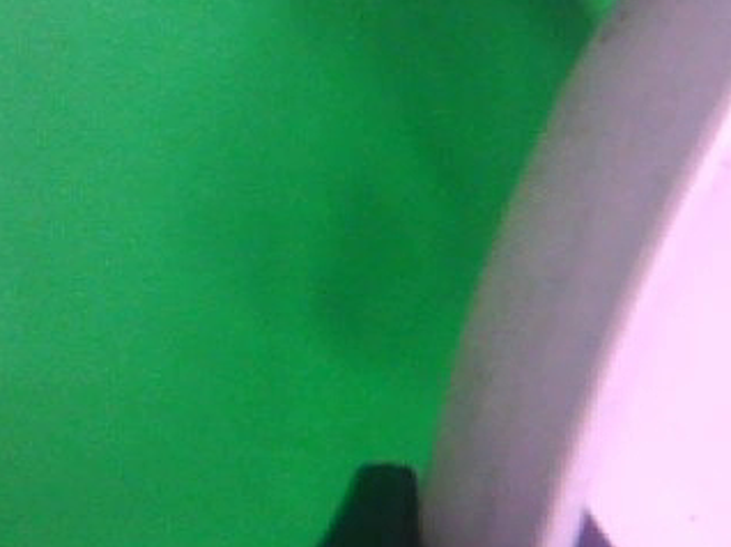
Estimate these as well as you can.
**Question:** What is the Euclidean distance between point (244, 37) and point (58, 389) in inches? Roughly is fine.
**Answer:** Around 3 in, point to point.

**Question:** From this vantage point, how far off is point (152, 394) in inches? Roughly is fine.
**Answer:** Close to 9 in.

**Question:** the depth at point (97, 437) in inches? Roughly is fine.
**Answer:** 9 in from the camera.

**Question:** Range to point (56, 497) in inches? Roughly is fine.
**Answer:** 9 in from the camera.

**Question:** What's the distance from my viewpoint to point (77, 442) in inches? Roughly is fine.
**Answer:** The depth is 9 in.

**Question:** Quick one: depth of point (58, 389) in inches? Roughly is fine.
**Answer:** The camera is 8 in from point (58, 389).

